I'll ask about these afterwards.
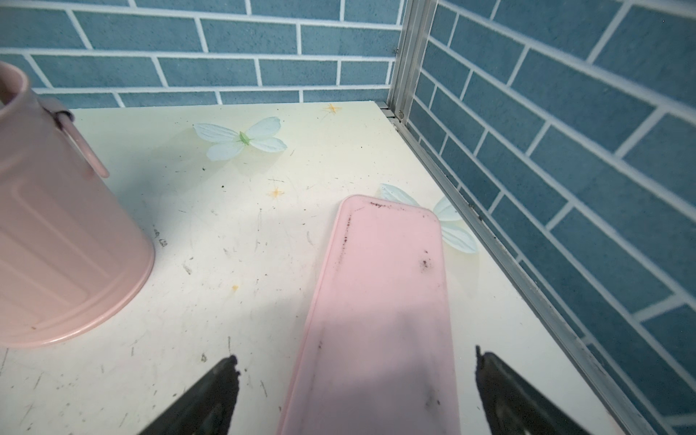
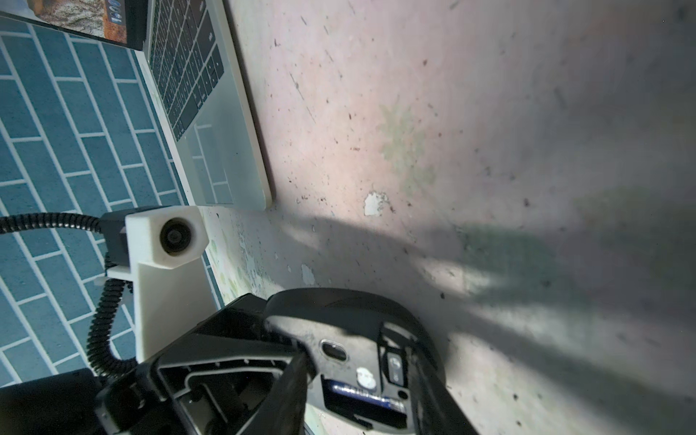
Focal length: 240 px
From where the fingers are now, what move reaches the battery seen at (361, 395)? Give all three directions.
Right: 4 mm / down: 28 mm / forward: 6 mm
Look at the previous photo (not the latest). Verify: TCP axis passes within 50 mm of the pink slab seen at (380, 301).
Yes
